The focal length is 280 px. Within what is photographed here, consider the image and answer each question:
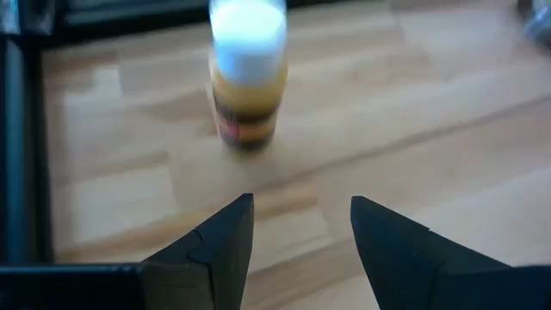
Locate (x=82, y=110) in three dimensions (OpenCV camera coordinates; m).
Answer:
(-0.128, -0.031, 0.180)

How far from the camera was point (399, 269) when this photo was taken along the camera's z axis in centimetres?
7.3

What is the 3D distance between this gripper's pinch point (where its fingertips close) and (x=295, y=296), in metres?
0.075

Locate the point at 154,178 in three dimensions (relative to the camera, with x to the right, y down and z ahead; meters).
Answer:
(-0.076, 0.013, 0.170)

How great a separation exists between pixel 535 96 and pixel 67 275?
317 millimetres

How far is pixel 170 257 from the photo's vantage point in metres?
0.060

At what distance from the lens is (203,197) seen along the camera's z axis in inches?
6.68

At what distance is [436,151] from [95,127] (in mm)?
234

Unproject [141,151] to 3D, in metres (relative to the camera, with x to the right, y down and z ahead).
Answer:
(-0.086, -0.004, 0.175)

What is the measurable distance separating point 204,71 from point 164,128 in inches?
2.03

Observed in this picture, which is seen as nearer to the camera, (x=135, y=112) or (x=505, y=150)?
(x=135, y=112)

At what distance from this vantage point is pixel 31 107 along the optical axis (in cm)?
16.6

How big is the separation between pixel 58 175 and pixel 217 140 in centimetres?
9.6

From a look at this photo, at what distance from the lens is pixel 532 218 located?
0.190 meters

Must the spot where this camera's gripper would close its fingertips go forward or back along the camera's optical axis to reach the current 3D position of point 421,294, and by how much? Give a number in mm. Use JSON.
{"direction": "back", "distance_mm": 46}

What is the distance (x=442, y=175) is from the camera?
19.4 centimetres

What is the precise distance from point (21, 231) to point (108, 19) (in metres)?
0.146

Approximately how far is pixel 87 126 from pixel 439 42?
11.04 inches

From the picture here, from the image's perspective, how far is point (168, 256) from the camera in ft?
0.199

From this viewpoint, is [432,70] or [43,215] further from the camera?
[432,70]

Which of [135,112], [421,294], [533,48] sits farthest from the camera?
[533,48]

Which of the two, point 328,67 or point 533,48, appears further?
point 533,48

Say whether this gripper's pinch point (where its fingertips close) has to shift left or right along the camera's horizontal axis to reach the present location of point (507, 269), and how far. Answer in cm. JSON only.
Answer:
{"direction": "right", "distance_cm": 2.5}

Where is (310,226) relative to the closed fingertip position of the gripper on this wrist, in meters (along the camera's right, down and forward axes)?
(0.010, 0.023, 0.061)

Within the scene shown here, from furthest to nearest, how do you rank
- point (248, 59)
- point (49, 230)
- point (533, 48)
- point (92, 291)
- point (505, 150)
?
point (533, 48)
point (505, 150)
point (49, 230)
point (248, 59)
point (92, 291)

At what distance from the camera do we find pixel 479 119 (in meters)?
0.215

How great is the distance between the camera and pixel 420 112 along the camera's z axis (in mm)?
210
